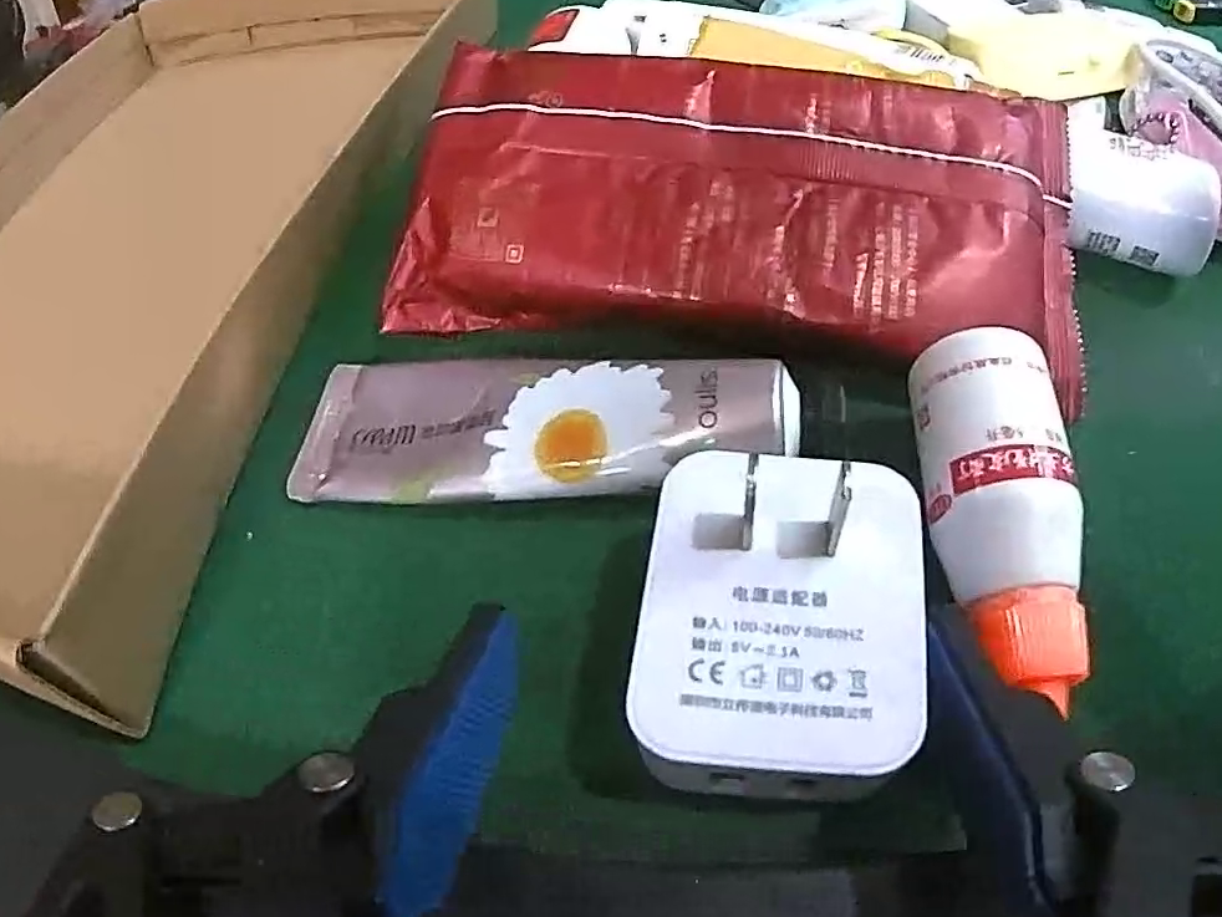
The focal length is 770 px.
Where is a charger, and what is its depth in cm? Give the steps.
Position in the image: (778, 672)
Opposite edges: (640, 616), (924, 639)
Size in the image = √((924 − 640)² + (639 − 616)²) = 285 px
Physical size ≈ 3.8 cm
Distance from the camera = focal length × physical size ÷ size in the image = 770 × 3.8 ÷ 285 = 10.3 cm
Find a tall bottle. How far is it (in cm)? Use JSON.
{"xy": [999, 487], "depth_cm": 11.7}
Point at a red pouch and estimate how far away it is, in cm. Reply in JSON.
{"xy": [889, 218], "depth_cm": 15.1}
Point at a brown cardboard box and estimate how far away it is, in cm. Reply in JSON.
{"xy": [121, 363], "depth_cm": 16.0}
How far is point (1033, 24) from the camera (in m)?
0.221
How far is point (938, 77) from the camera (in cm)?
20.0
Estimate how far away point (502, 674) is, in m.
0.102
